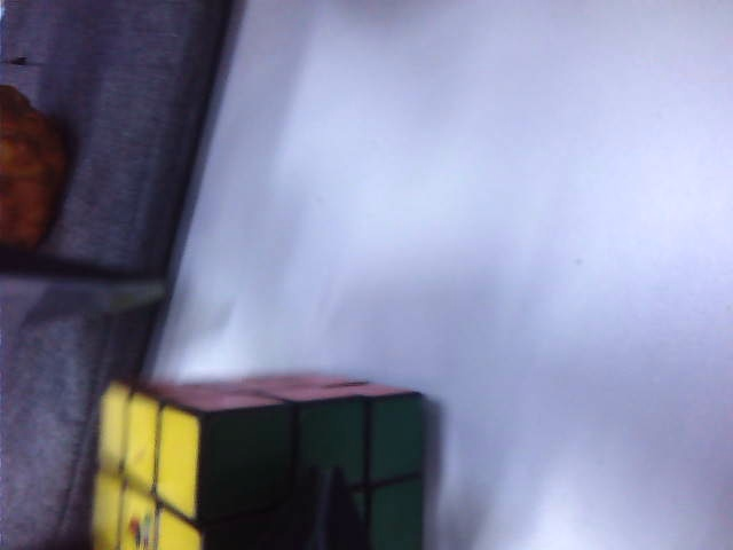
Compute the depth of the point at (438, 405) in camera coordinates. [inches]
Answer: The depth is 5.3 inches.
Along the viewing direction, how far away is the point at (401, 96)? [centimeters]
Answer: Approximately 15.4 centimeters.
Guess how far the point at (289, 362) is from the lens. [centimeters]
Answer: Depth: 17.5 centimeters.
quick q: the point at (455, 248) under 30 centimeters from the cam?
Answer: yes
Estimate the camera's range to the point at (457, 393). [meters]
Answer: Close to 0.132 meters.
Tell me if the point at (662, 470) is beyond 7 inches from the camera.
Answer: no
